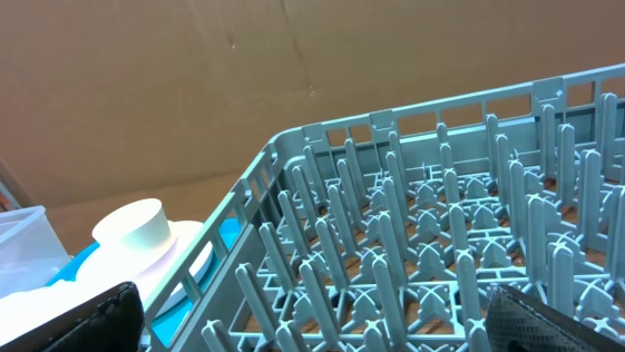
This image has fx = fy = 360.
pixel (251,103) camera distance (millimetres)	627
pixel (61,81) camera distance (millimetres)	707
pixel (569,336) camera distance (millimetres)	66
pixel (303,198) camera distance (millimetres)	430
pixel (330,275) camera distance (millimetres)	354
